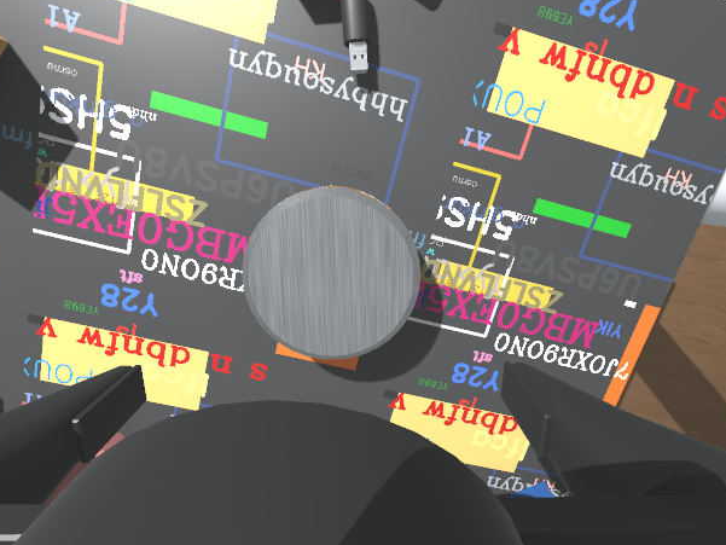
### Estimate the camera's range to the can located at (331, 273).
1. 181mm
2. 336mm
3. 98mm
1.

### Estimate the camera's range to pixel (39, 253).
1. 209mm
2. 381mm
1.

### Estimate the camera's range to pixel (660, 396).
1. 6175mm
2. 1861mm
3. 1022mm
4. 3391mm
3.

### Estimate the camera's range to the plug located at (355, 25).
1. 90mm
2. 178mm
2.

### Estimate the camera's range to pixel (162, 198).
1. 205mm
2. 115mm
1.

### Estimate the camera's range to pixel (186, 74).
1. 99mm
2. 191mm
2.

